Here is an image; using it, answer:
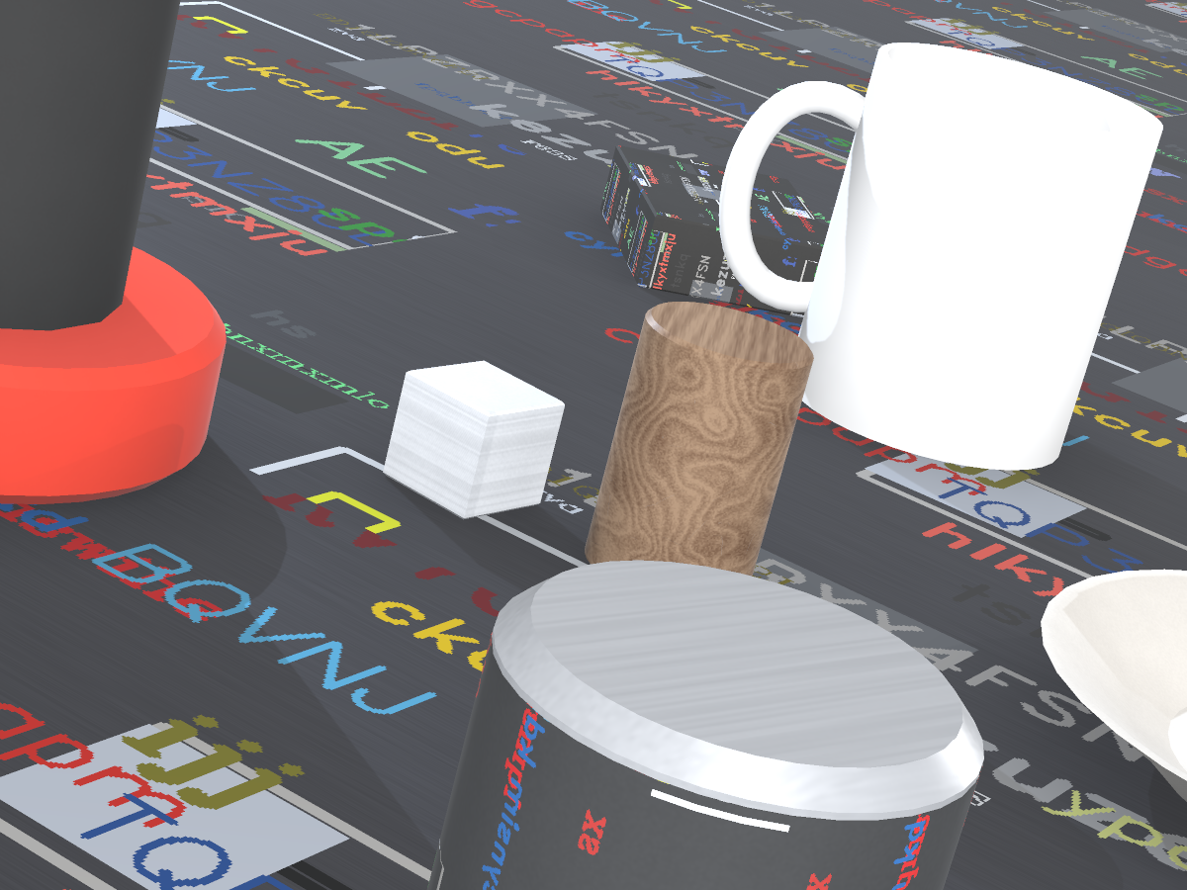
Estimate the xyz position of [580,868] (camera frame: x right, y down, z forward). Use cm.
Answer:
(-0.2, 5.2, 33.9)

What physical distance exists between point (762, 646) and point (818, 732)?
0.94 inches

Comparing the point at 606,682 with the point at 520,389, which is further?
the point at 520,389

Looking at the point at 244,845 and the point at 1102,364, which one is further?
the point at 1102,364

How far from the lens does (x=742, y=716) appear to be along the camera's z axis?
343 mm

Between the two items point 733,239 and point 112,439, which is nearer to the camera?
point 112,439

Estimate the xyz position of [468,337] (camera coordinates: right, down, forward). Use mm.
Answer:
(-39, -33, 858)

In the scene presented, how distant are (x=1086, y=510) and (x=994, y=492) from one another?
0.098 feet

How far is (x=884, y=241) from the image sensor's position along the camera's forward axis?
0.847 m

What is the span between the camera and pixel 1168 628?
2.378ft

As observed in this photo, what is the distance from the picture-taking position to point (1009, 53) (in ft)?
5.193

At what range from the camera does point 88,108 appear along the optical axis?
2.135 ft

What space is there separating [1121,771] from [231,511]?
225mm

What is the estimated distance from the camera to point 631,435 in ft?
2.264

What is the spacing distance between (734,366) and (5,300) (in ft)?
0.576

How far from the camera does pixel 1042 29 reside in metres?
1.695

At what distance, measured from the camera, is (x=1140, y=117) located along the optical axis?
876mm
